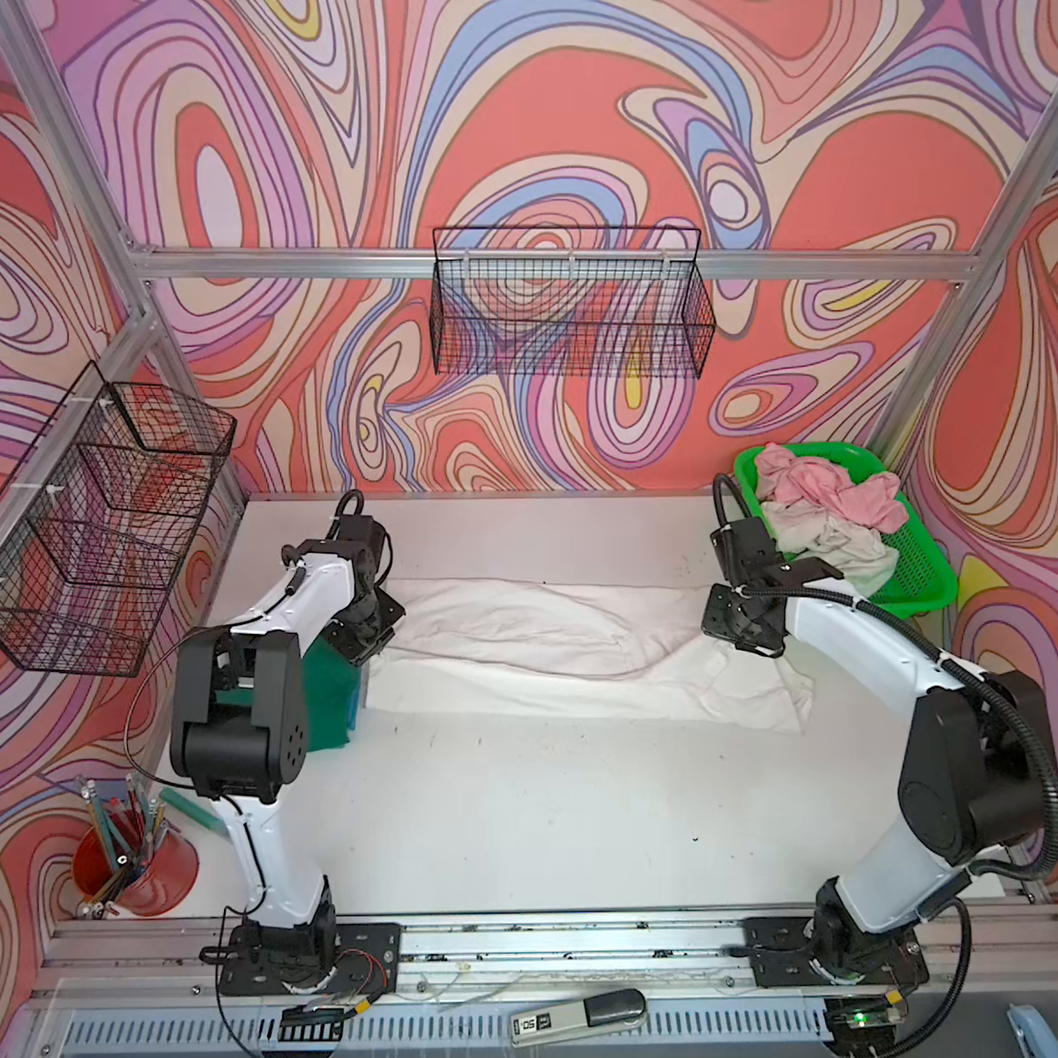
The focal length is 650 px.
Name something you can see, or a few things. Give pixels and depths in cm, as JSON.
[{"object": "red pen cup", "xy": [162, 885], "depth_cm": 78.6}, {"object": "pink t shirt", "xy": [875, 501], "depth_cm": 112.8}]
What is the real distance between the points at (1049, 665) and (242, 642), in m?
0.944
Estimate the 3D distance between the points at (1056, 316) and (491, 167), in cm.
74.7
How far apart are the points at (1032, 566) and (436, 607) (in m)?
0.844
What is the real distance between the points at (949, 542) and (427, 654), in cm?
83.6
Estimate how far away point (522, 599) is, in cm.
107.5
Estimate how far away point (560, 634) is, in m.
1.035
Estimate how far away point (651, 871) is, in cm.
81.9
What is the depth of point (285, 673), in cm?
51.7
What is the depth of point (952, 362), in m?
1.019
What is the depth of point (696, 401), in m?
1.146
